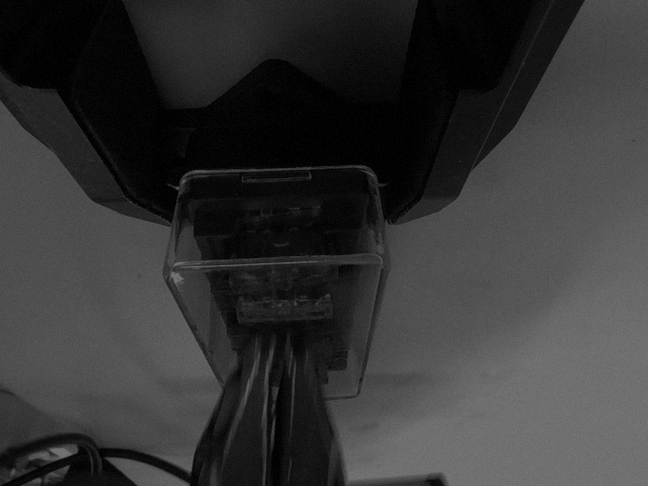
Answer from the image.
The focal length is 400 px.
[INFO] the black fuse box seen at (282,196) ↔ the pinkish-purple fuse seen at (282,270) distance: 1.3 cm
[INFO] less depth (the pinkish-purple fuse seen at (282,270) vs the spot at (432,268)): the pinkish-purple fuse seen at (282,270)
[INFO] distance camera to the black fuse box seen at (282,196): 7.1 cm
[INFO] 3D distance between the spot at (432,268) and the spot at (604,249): 5.6 cm
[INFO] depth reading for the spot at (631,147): 10.1 cm
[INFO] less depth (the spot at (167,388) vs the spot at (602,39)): the spot at (602,39)
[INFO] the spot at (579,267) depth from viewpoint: 13.6 cm
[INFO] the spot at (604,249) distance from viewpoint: 13.0 cm
